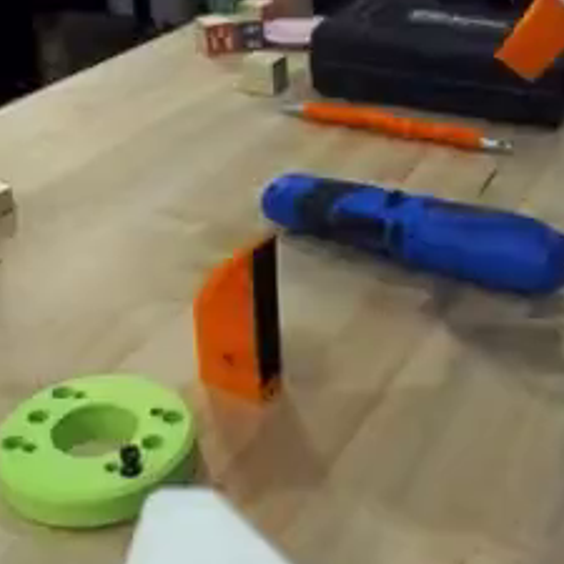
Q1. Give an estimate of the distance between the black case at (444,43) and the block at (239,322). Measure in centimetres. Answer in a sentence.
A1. The real-world distance between the black case at (444,43) and the block at (239,322) is approximately 43.8cm.

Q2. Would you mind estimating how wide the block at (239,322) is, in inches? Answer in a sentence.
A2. A grasp on the block at (239,322) requires a jaw opening of about 1.7in.

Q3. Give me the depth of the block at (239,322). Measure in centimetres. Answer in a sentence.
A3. The block at (239,322) sits 44.0cm from the camera.

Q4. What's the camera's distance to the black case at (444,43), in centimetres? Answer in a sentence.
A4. The black case at (444,43) sits 77.4cm from the camera.

